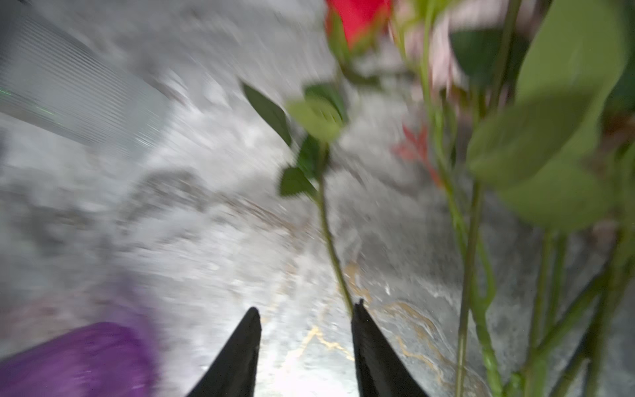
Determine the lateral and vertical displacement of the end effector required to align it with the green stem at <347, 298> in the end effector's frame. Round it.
right by 1 in / down by 2 in
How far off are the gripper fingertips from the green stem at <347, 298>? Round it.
3 in
